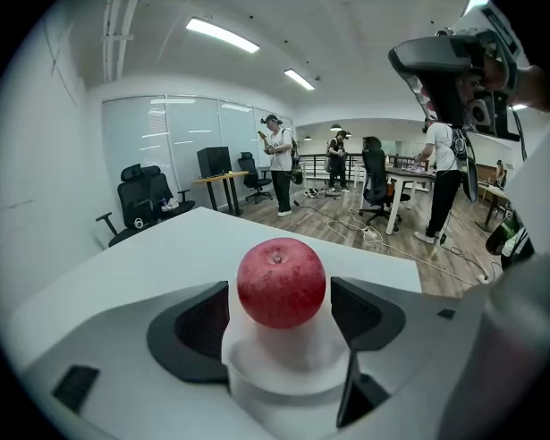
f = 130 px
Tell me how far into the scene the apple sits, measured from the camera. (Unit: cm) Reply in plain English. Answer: Close to 8 cm.
